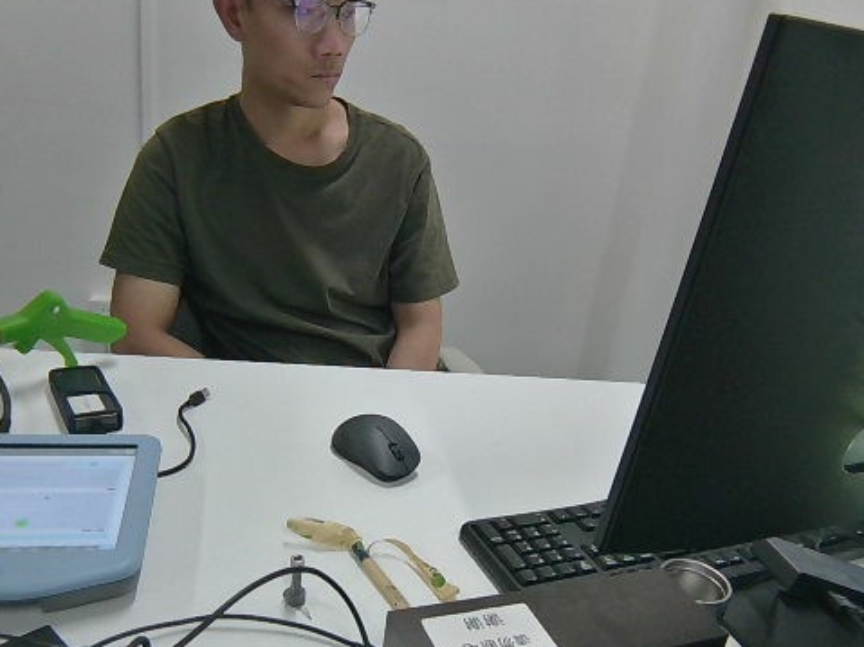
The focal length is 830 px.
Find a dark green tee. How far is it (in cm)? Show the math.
Pixel: (289, 256)
Endpoints: (115, 220), (446, 240)
Apparent span = sqrt((446 - 115)^2 + (240 - 220)^2) = 332 px
True span ≈ 48.8 cm
Depth = focal length * true span / apparent span = 830 * 48.8 / 332 = 122.0 cm
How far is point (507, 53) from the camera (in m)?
2.115
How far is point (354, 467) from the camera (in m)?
0.854
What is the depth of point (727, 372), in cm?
48.0
